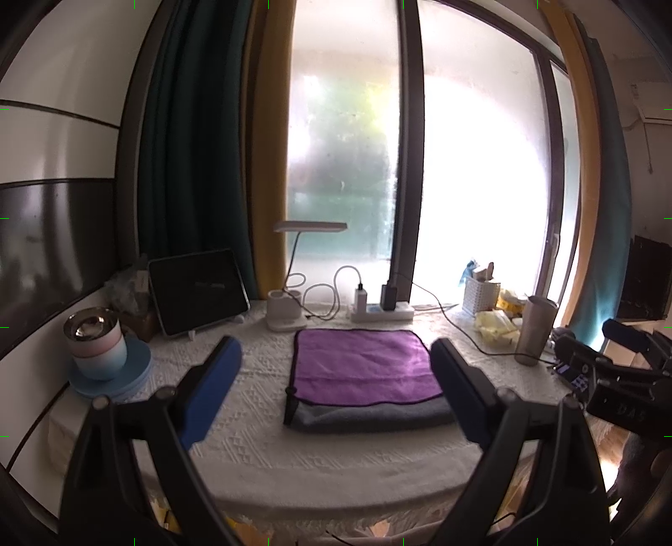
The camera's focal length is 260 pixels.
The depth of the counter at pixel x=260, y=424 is 32.2 cm.
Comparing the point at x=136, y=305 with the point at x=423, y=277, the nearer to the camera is the point at x=136, y=305.
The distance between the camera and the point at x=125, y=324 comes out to 43.2 cm.
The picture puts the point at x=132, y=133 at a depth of 41.7 cm.
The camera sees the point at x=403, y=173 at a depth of 77.9 cm.
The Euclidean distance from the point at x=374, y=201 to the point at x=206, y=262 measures 55.7 cm.
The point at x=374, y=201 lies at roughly 83.1 cm from the camera.
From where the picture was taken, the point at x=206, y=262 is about 58.8 cm away.
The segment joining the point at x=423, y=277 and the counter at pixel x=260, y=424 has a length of 75.8 cm.
